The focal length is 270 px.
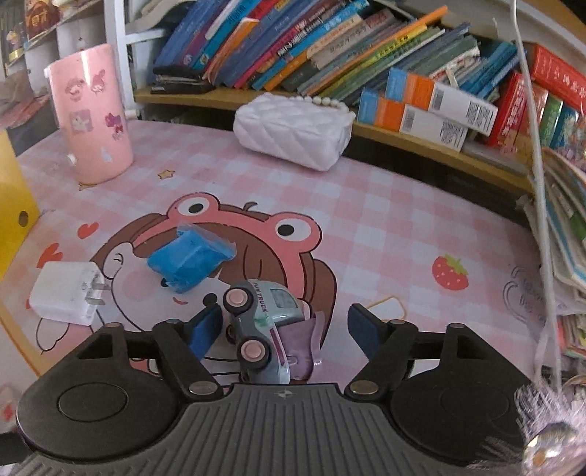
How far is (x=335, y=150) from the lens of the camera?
0.26m

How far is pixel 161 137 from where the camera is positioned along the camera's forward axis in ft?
1.16

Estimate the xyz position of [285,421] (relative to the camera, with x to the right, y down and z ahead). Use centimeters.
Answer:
(0.1, 3.6, 4.6)

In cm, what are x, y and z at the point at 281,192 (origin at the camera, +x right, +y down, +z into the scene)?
(-0.2, -5.0, 26.3)

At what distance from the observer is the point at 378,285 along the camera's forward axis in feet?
0.62

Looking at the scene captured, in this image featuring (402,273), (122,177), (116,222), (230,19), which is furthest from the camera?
(230,19)

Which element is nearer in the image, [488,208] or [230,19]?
[488,208]

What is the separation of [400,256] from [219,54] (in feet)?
1.38

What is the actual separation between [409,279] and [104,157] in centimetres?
33.3

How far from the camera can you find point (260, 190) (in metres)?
0.26

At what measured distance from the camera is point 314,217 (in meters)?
0.24

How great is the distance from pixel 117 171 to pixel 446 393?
0.35 meters

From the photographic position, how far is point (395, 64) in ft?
0.94

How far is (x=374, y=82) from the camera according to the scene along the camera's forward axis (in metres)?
0.32

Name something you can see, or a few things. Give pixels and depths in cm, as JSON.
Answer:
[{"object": "toy truck", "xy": [265, 329], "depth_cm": 11.9}, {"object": "blue packet", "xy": [189, 262], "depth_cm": 17.3}, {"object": "pink mat", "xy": [366, 226], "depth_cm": 23.4}, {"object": "white charger plug", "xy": [66, 292], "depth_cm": 13.7}]

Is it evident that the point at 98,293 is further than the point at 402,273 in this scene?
No

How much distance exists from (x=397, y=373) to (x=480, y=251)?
0.23 meters

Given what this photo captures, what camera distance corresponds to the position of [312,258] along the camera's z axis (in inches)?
8.08
